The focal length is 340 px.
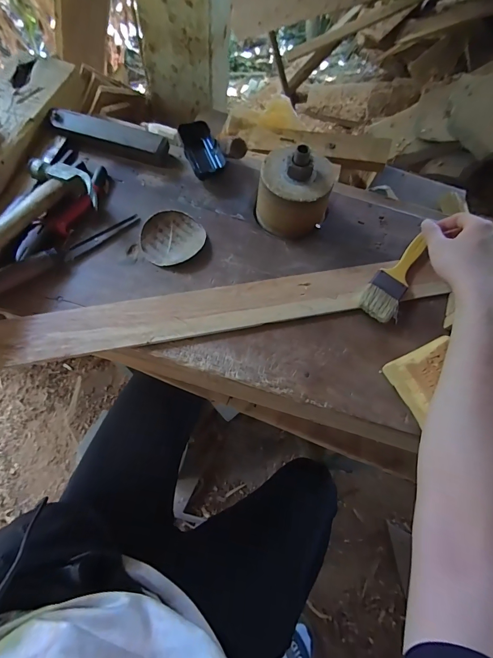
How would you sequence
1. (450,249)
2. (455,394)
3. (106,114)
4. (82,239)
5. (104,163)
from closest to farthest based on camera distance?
1. (455,394)
2. (450,249)
3. (82,239)
4. (104,163)
5. (106,114)

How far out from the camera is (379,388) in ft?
1.369

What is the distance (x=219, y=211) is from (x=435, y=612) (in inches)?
19.87

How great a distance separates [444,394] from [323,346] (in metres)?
0.146

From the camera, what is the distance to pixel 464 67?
173.8 centimetres

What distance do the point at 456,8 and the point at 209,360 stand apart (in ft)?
7.552

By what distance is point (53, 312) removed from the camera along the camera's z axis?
427 mm

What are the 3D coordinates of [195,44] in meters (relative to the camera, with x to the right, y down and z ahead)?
(-0.096, -0.537, 0.635)

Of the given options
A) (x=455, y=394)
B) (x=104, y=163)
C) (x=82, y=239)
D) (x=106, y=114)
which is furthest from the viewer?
(x=106, y=114)

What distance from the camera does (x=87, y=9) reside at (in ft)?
2.410

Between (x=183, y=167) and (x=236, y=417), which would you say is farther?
(x=236, y=417)

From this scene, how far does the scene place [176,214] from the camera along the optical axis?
1.606ft

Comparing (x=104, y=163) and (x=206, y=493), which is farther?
(x=206, y=493)

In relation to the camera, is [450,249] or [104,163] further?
[104,163]

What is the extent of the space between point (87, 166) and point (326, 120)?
66.86 inches

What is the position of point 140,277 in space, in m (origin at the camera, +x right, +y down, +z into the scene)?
(-0.146, -0.071, 0.461)

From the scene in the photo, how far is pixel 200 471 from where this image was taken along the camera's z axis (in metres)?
1.052

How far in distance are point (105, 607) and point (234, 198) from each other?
1.813 feet

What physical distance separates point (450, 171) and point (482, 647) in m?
1.636

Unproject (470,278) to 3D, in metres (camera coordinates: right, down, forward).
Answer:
(0.253, -0.057, 0.379)

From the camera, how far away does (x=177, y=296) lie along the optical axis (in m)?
0.438

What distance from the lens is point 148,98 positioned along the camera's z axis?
2.603 ft

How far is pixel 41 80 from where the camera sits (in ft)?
1.785
